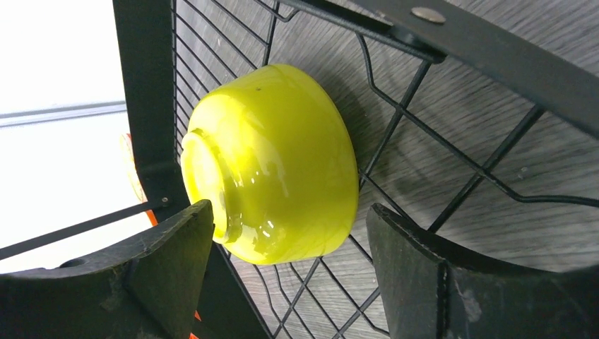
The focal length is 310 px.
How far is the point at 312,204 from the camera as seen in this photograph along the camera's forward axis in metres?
0.129

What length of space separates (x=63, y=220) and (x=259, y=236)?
66.3cm

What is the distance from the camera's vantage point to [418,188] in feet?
0.473

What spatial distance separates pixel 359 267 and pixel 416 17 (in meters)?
0.127

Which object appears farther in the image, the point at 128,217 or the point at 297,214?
the point at 128,217

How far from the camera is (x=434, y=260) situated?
3.11 inches

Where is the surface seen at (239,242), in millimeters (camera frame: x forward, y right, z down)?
(147, -27, 33)

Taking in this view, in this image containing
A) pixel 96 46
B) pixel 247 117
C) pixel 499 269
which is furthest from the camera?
pixel 96 46

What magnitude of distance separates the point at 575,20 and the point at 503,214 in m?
0.067

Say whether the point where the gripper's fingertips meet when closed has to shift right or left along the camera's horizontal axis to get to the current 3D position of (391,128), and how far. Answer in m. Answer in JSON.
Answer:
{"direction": "right", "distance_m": 0.040}

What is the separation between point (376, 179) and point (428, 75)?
58mm

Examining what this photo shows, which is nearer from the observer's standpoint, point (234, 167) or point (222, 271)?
point (234, 167)

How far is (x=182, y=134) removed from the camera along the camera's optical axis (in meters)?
0.338

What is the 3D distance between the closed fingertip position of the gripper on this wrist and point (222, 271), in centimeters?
18.7

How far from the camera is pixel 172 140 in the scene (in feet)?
1.170

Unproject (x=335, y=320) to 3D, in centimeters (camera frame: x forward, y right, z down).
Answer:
(19.3, 2.5, 9.4)

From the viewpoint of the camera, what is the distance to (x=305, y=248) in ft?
0.462

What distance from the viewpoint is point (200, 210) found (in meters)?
0.128

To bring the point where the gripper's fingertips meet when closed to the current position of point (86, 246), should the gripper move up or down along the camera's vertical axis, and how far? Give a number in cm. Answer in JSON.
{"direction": "down", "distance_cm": 13.2}

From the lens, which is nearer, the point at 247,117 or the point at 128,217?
the point at 247,117

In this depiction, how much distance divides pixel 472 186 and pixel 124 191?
734mm

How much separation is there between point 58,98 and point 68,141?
0.300 feet

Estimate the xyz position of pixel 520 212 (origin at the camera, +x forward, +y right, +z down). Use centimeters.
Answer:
(11.2, 8.4, 1.5)

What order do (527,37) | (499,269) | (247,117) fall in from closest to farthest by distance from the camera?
1. (499,269)
2. (527,37)
3. (247,117)

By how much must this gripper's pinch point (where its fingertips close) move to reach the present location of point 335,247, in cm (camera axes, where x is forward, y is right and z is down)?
(0.6, 2.3, 2.0)

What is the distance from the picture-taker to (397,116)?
0.374 ft

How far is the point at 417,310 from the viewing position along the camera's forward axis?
89mm
